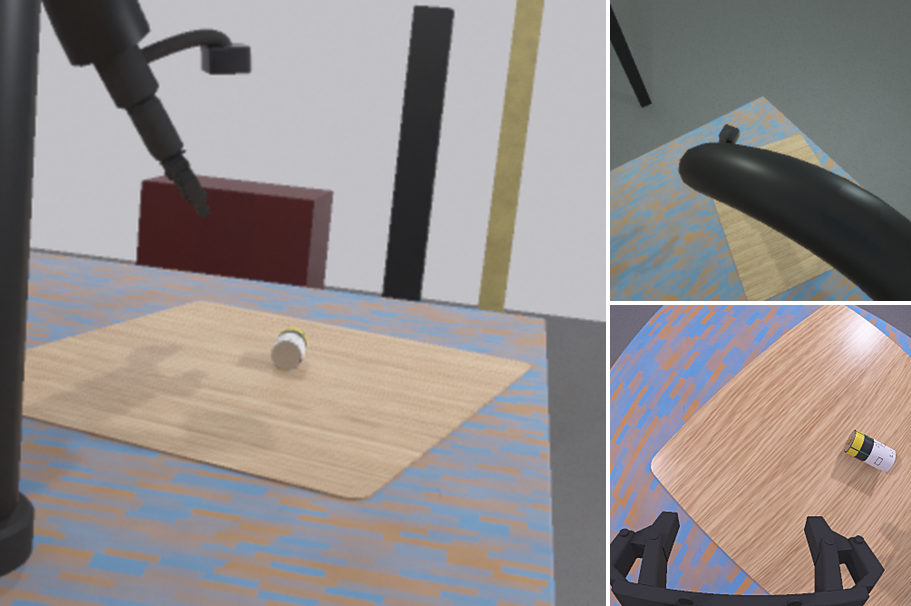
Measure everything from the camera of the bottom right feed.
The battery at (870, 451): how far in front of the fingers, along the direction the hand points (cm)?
9.5

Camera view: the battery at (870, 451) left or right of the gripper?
right

